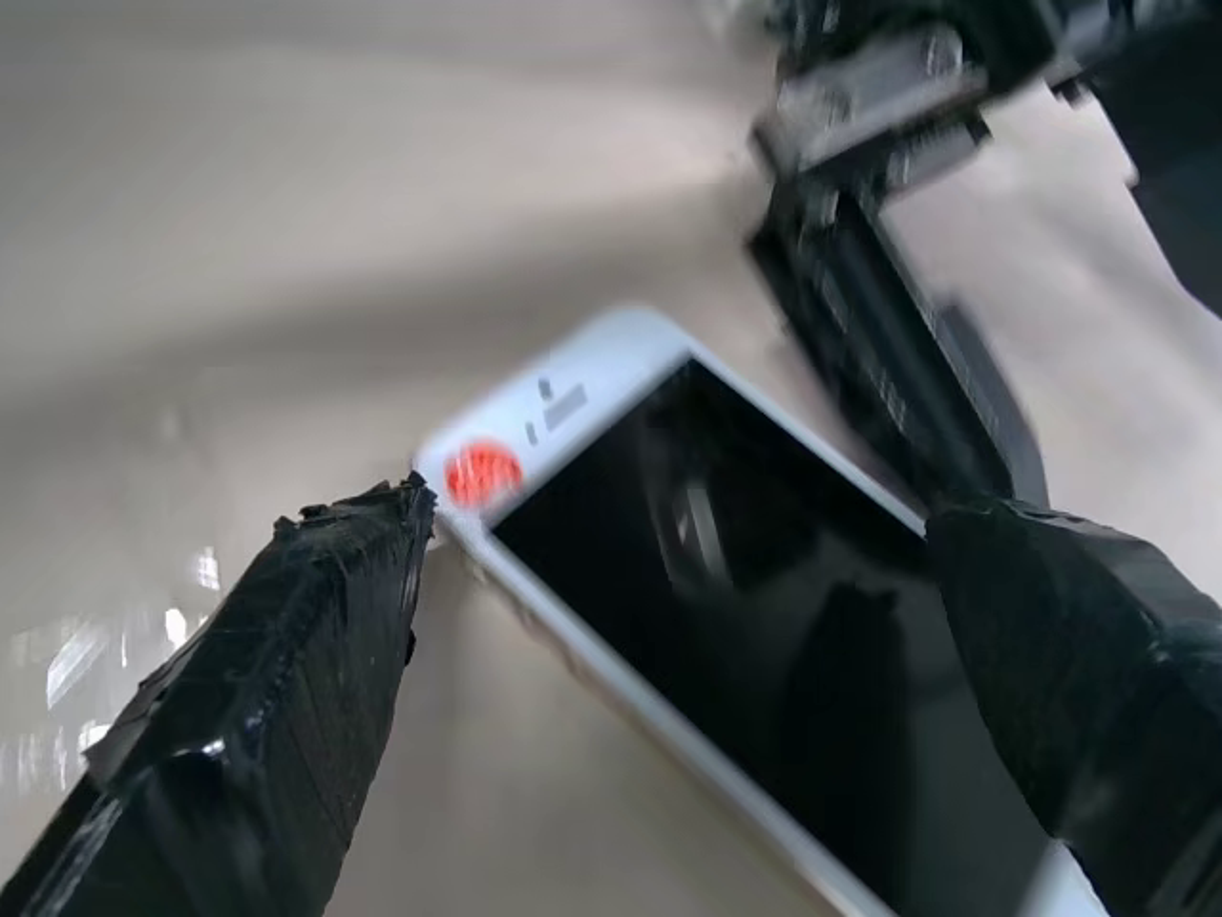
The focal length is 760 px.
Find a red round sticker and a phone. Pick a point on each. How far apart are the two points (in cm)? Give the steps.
Red round sticker: pixel (485, 469), depth: about 12.0 cm
Phone: pixel (569, 495), depth: about 12.0 cm
Difference in the image plane: about 1.4 cm
Depth difference = 12.0 - 12.0 = 0.0 cm
Straight-line distance = sqrt(difference in the image plane^2 + depth difference^2) = sqrt(1.4^2 + 0.0^2) = 1.4 cm
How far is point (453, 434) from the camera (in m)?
0.122
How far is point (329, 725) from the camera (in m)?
0.069
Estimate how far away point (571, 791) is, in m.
0.098
